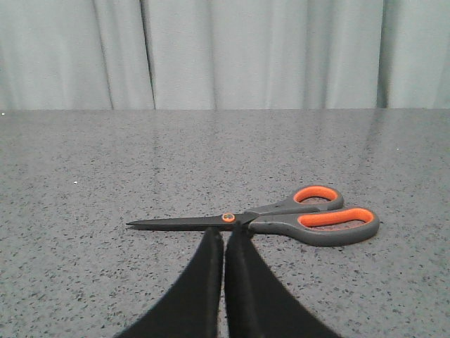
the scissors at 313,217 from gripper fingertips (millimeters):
182
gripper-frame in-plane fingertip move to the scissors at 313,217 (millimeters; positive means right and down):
(74, 75)
